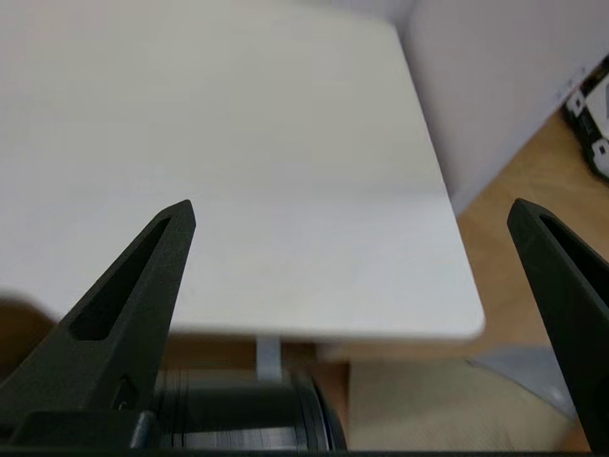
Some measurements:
[request] Assess if point (414,106) is at a larger distance from the camera than point (55,266).
[reply] yes
[request] what is distance of point (207,313) to the camera
[reply] 35.0 cm
[request] Give me the depth of point (243,322).
[reply] 35.3 cm
[request] Compute the depth of point (401,344) in camera coordinates.
[reply] 41.8 cm
[request] how far apart point (281,153) and point (207,313)
[reply] 21.6 cm
